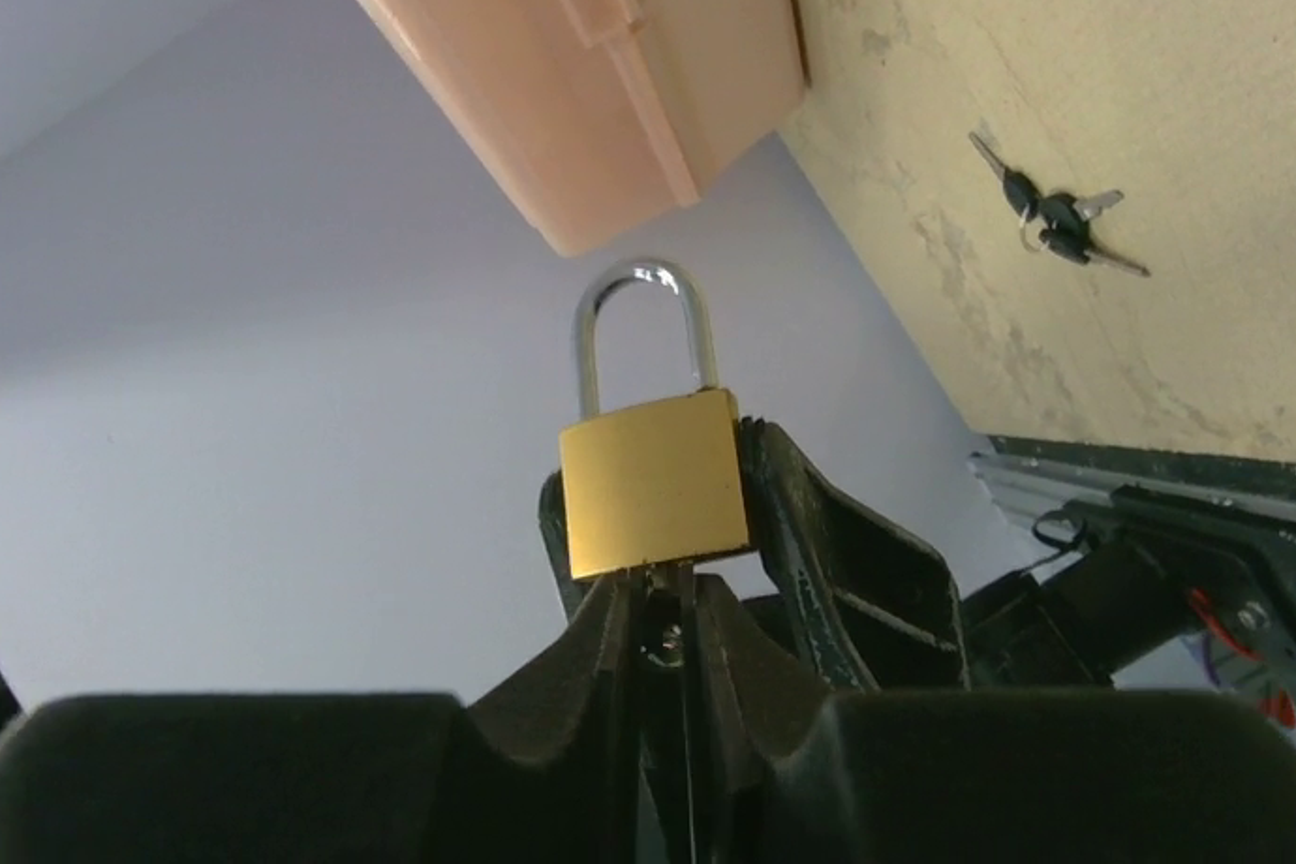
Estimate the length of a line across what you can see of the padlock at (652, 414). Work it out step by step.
Physical size ≈ 3.1 cm
Opposite edges: (580, 422), (735, 406)
Size in the image = √((735 - 580)² + (422 - 406)²) = 156 px
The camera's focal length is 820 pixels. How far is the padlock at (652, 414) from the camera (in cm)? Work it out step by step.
Distance from the camera = focal length × physical size / size in the image = 820 × 3.1 / 156 = 16.3 cm
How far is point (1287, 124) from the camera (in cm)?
22.6
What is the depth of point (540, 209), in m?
0.524
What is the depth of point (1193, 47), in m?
0.240
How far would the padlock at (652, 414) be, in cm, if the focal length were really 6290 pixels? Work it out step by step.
Distance from the camera = focal length × physical size / size in the image = 6290 × 3.1 / 156 = 125.0 cm
